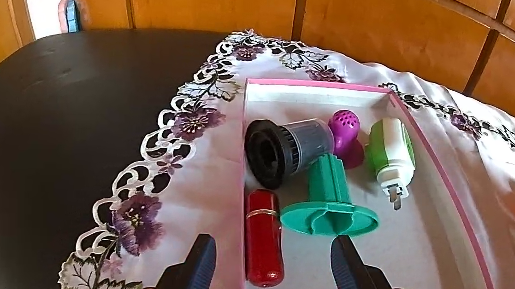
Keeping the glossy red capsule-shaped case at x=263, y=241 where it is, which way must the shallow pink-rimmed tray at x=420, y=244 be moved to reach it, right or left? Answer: Left
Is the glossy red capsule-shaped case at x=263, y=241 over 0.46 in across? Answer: Yes
